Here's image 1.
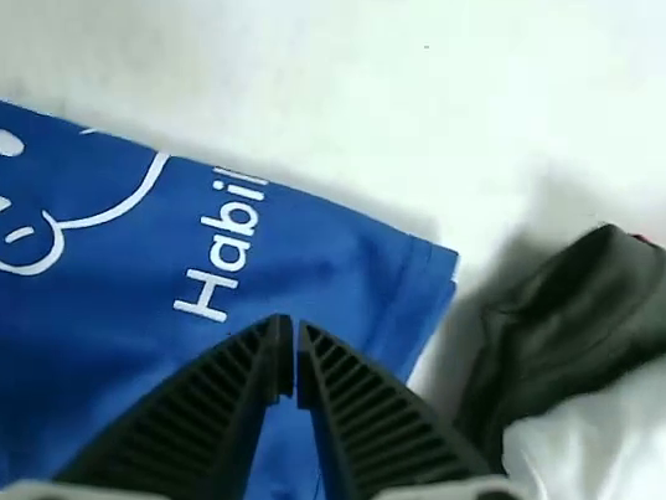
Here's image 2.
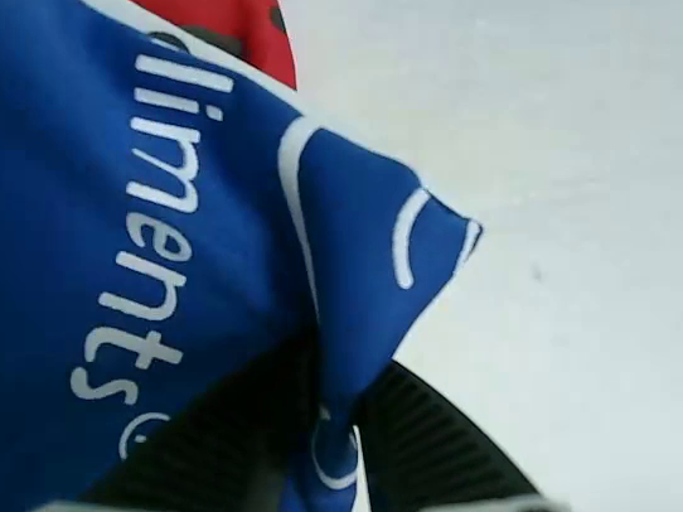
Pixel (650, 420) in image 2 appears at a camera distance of 0.208 meters.
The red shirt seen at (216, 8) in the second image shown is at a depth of 0.158 meters.
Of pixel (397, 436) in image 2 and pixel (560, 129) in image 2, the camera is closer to pixel (397, 436) in image 2.
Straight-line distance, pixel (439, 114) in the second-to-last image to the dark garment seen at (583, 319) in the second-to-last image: 0.088 meters.
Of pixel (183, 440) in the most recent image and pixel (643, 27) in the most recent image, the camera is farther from pixel (643, 27) in the most recent image.
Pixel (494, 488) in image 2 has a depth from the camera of 0.085 meters.
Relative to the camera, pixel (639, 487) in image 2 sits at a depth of 0.208 meters.
